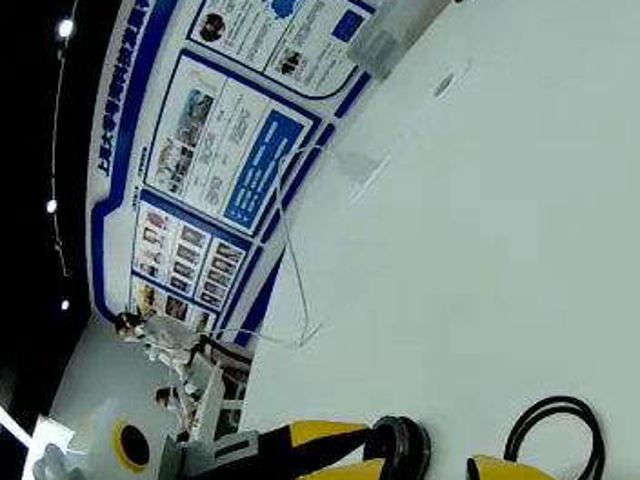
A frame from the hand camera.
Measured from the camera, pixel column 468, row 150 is 30.4 cm away.
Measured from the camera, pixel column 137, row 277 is 353.1 cm away.
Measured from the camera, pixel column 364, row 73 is 210.1 cm away.
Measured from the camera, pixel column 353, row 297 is 40.2 cm away.
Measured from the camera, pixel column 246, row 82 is 222.8 cm away.
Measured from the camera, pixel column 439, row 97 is 46.3 cm away.
